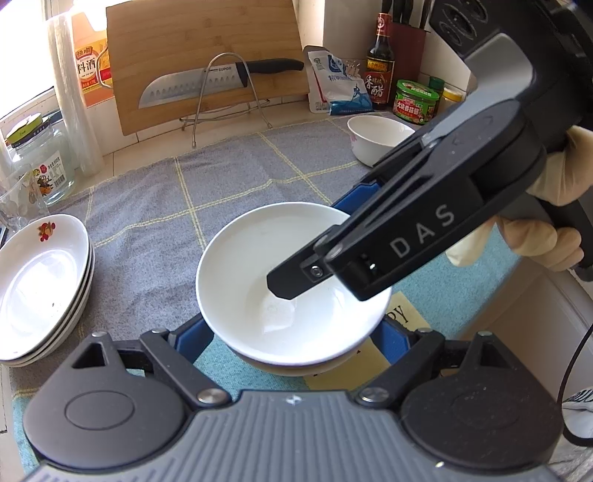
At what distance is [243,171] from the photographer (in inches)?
14.07

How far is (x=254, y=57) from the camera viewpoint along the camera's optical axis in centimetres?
39.3

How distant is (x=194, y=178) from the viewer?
0.346 meters

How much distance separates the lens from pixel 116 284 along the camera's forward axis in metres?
0.226

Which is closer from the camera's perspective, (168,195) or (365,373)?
(365,373)

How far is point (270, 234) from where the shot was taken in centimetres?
18.3

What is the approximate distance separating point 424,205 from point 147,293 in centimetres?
23.3

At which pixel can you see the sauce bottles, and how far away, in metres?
[380, 63], 0.476 metres

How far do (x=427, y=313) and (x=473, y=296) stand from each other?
0.064 metres

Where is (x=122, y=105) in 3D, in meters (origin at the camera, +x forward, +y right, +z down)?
(0.321, -0.262, -0.221)

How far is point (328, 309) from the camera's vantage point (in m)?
0.166

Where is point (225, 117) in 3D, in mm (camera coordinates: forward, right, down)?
(493, -134, -262)

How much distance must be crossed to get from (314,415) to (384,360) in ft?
0.534

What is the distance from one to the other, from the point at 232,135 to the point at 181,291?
12.26 inches

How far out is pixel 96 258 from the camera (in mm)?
248

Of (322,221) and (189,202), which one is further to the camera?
(189,202)

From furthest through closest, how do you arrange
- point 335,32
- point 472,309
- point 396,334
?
point 335,32, point 472,309, point 396,334

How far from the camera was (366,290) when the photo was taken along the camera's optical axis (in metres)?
0.077
